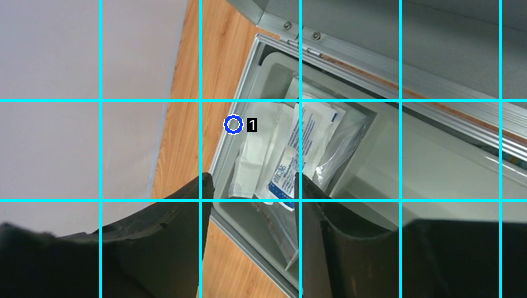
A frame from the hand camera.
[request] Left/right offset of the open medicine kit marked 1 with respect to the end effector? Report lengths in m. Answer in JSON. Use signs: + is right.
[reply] {"right_m": -0.015}
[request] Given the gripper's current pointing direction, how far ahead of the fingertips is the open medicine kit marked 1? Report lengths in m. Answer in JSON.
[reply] {"answer_m": 0.064}
